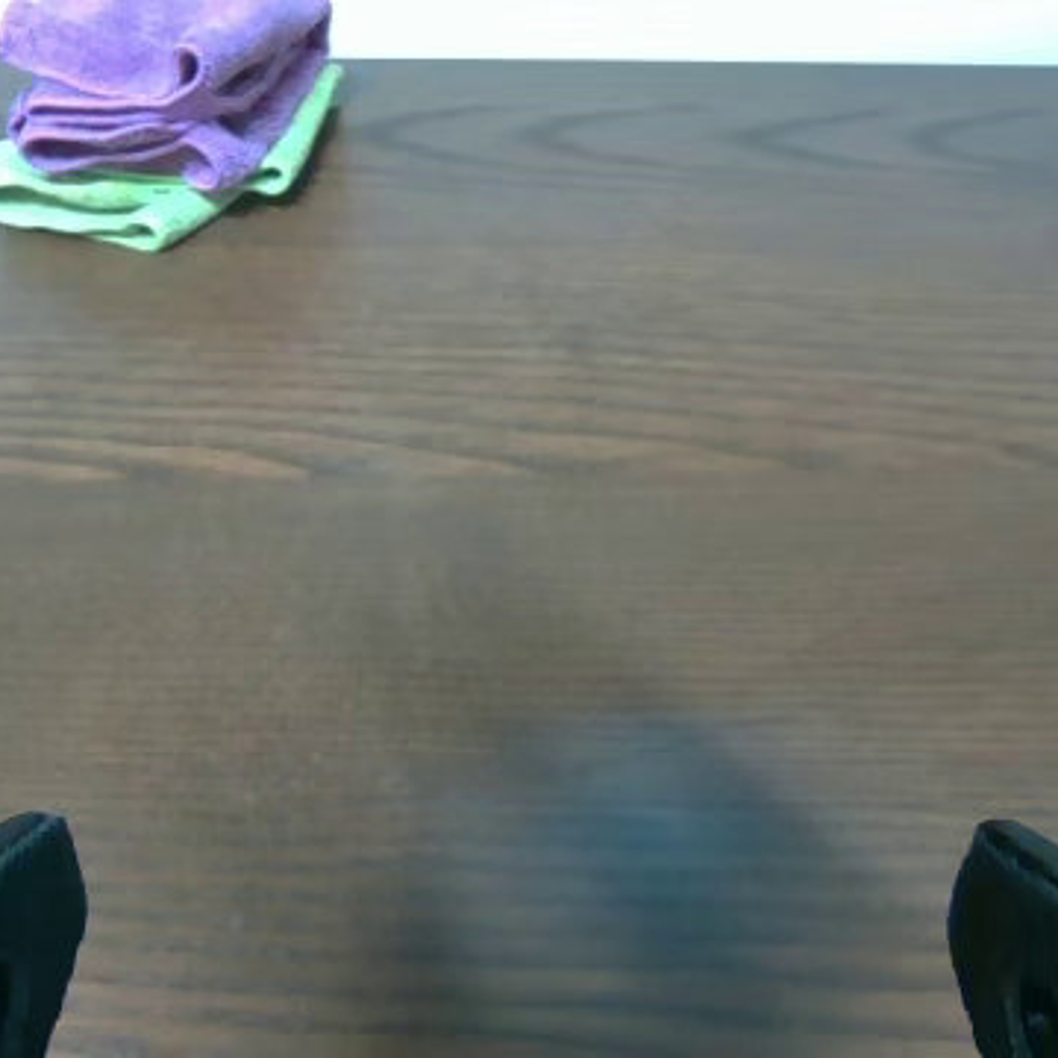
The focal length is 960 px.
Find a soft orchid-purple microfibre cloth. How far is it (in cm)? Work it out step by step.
Location: (166, 54)
Endpoints: (4, 58), (271, 58)
Size in the image = 271 - 4 = 267 px
Actual size ~ 10.6 cm
Distance = focal length * actual size / size in the image = 960 * 10.6 / 267 = 38.1 cm
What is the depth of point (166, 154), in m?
0.400
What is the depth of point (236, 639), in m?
0.272
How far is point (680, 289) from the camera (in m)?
0.401
